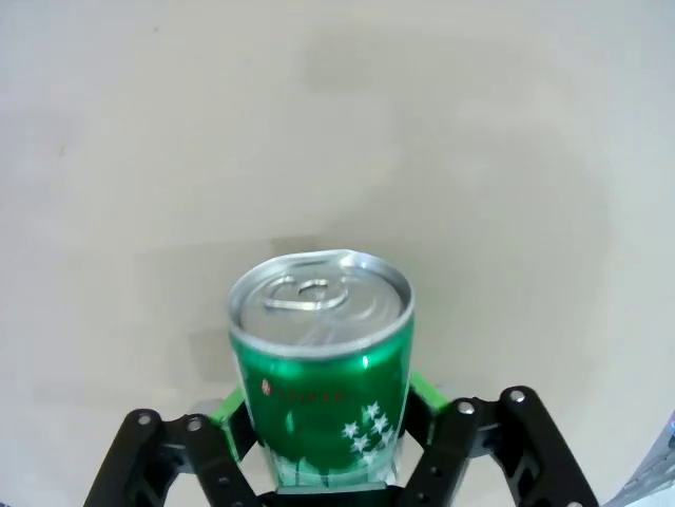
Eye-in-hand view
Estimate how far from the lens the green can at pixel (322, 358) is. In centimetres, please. Looks like 8.5 cm.
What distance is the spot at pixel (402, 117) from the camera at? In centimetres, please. It's 12.2 cm away.
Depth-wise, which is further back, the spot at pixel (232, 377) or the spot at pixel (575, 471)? The spot at pixel (232, 377), I'd say.
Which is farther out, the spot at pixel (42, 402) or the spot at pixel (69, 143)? The spot at pixel (42, 402).
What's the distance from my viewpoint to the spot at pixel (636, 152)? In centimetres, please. It's 12.7 cm away.
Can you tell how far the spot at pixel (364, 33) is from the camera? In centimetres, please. Approximately 11.1 cm.
